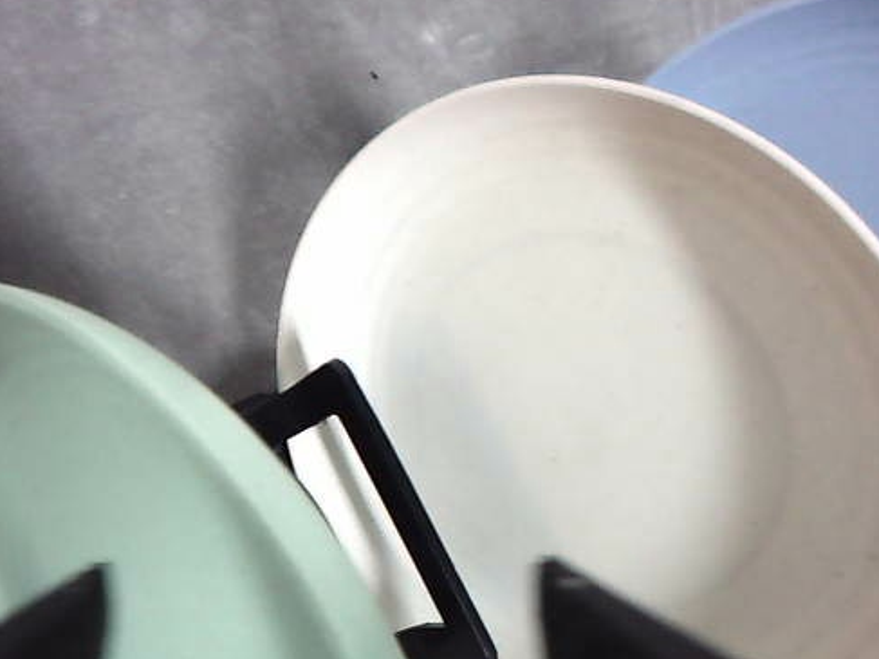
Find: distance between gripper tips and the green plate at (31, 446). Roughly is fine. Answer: 8 cm
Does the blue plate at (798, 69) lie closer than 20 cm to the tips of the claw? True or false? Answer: false
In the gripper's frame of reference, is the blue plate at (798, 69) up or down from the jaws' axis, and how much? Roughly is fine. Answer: up by 9 cm
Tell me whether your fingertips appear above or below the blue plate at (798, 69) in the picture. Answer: below
